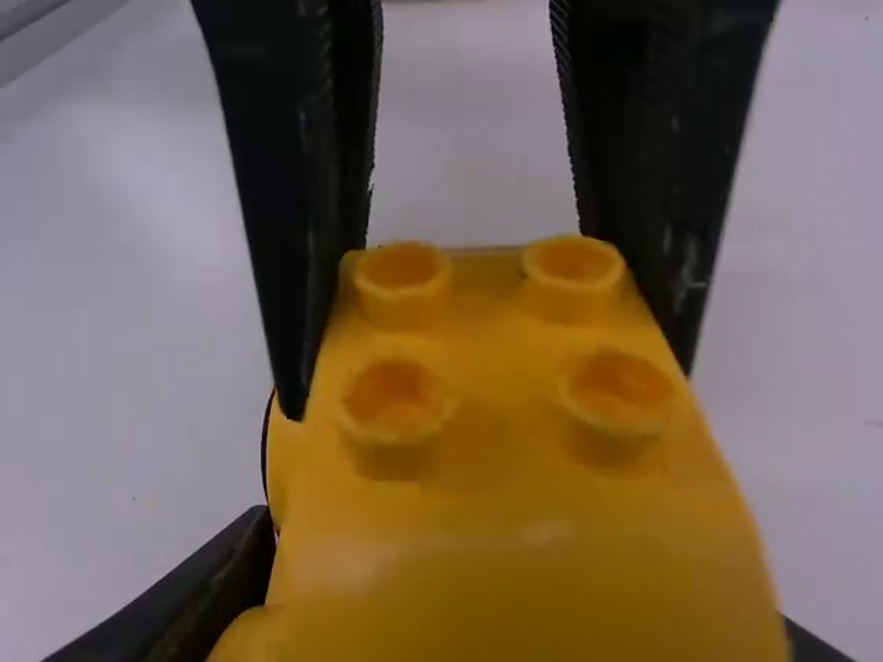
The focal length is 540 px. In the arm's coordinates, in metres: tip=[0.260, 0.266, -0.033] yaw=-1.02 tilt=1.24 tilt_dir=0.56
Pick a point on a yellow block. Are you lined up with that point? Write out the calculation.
Yellow block: at (504, 488)
Going straight down, the gripper lands at: (447, 535)
Error right in the image ≈ 0.007 m
Error up in the image ≈ -0.016 m (as if seen from straight overhead; perspective puts the point's pixel above the landing spot)
Image right, in the arm's axes = (cos(yaw), sin(yaw)) = (cos(-1.02), sin(-1.02)) = (0.523, -0.852)
Image up, in the arm's axes = (-sin(yaw), cos(yaw)) = (0.852, 0.523)
Move = error right · image right + error up · image up = 0.007 · (0.523, -0.852) + (-0.016) · (0.852, 0.523) = (-0.010, -0.014) m
Target = tip + move = (0.260, 0.266) + (-0.010, -0.014) = (0.250, 0.252) m
Distance to move = √((-0.010)² + (-0.014)²) = 0.017 m
Lined up (within 0.02 m)? 0.017 < 0.02, so yes
